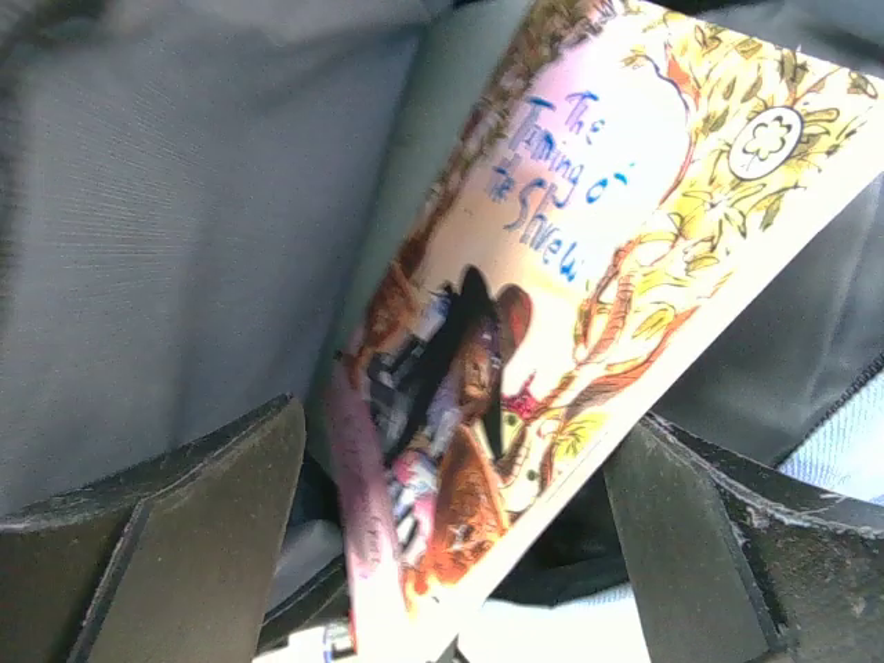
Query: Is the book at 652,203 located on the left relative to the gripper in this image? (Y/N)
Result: N
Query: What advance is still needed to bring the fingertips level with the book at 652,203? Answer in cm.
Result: about 2.6cm
